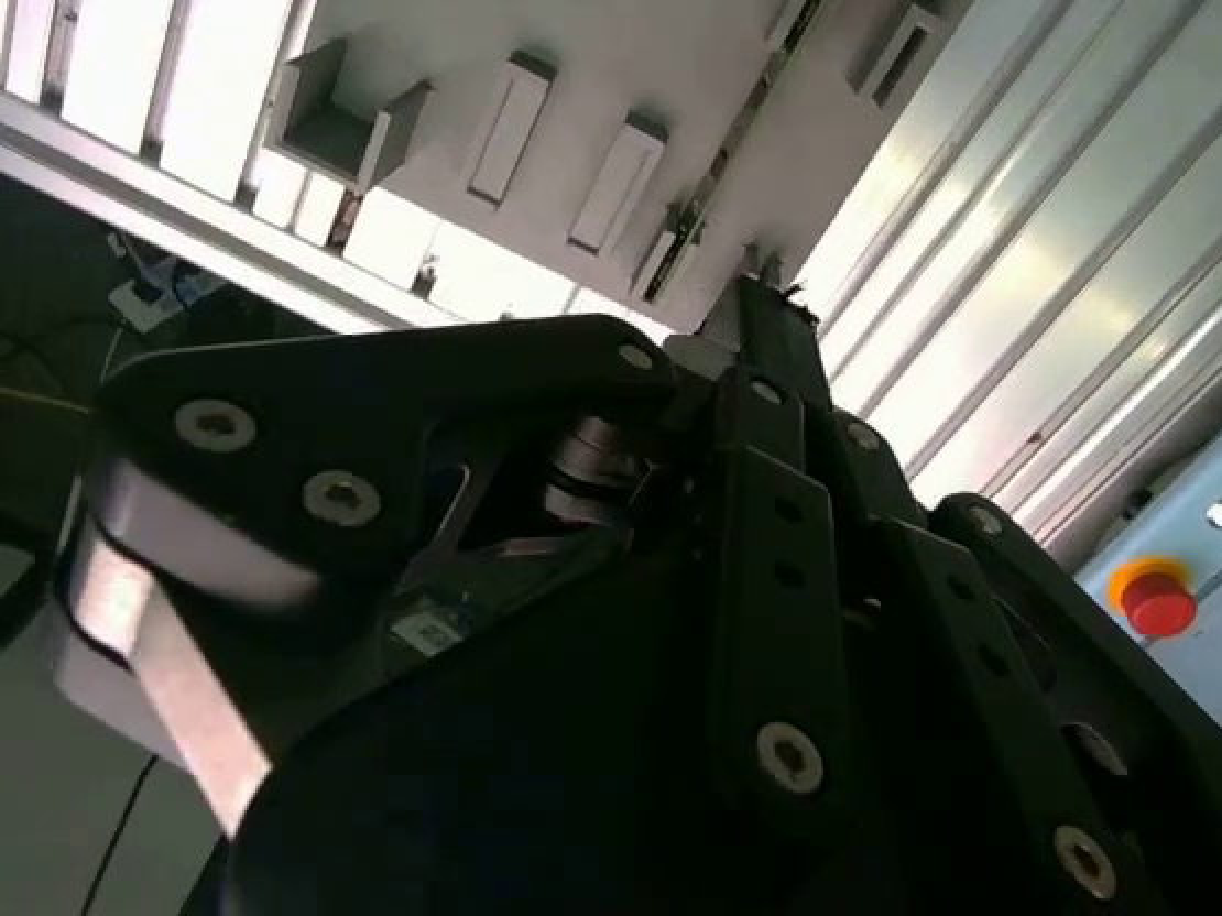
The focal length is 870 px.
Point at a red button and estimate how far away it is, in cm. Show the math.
Position in the image: (1161, 608)
Endpoints: (1132, 580), (1182, 630)
Apparent size = √((1182 − 1132)² + (630 − 580)²) = 71 px
Physical size ≈ 2.9 cm
Distance = focal length × physical size / apparent size = 870 × 2.9 / 71 = 35.5 cm
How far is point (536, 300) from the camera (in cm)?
37.7
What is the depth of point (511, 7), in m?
0.307
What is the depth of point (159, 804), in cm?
137.8
